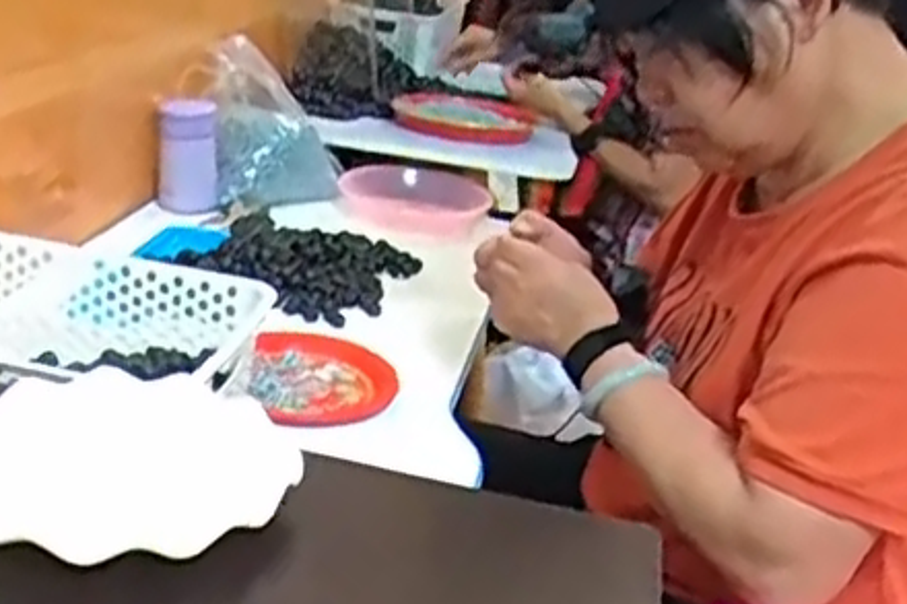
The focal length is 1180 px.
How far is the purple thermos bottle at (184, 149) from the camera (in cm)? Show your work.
Edge pixels: (188, 98), (187, 214)
Physical span ≈ 13.9 cm
Span in pixels = √((188 - 187)² + (214 - 98)²) = 116 px
Distance = focal length × physical span / span in pixels = 1180 × 13.9 / 116 = 141.4 cm
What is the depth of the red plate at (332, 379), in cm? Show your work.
Edge pixels: (250, 375), (398, 388)
Physical span ≈ 13.2 cm
Span in pixels = √((398 - 250)² + (388 - 375)²) = 149 px
Distance = focal length × physical span / span in pixels = 1180 × 13.2 / 149 = 104.5 cm
